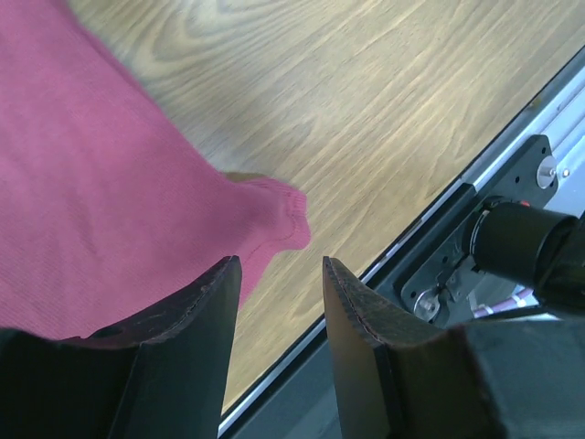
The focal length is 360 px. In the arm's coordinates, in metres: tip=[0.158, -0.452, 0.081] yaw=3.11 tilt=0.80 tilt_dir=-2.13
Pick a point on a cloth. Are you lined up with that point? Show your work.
Cloth: at (116, 214)
Spot straight below the gripper: (233, 232)
Offset right in the picture ≈ -0.059 m
Offset up in the picture ≈ 0.015 m
Picture right, in the arm's axes = (cos(yaw), sin(yaw)) = (cos(3.11), sin(3.11)) = (-1.000, 0.032)
Picture up, in the arm's axes = (-sin(yaw), cos(yaw)) = (-0.032, -1.000)
Move = offset right * picture right + offset up * picture up = -0.059 * (-1.000, 0.032) + 0.015 * (-0.032, -1.000) = (0.059, -0.017) m
Goal = tip + move = (0.158, -0.452) + (0.059, -0.017) = (0.217, -0.469) m
Distance to move = sqrt(0.059^2 + (-0.017)^2) = 0.061 m
Lined up (within 0.02 m)? 0.061 >= 0.02, so no
